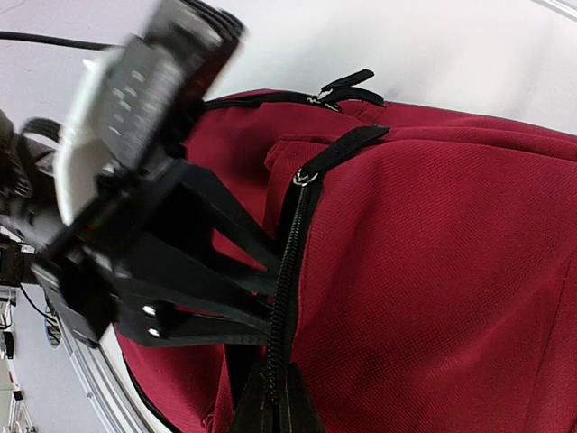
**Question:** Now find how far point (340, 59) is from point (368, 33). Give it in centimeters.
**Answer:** About 4.7 centimeters.

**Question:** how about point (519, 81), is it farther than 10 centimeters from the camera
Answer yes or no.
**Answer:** Yes.

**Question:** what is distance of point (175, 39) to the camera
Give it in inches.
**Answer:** 2.8 inches, roughly.

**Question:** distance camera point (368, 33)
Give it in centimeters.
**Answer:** I'd say 29.6 centimeters.

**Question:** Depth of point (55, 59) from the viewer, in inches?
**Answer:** It's roughly 17.6 inches from the lens.

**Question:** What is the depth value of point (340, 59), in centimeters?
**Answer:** Around 30.6 centimeters.

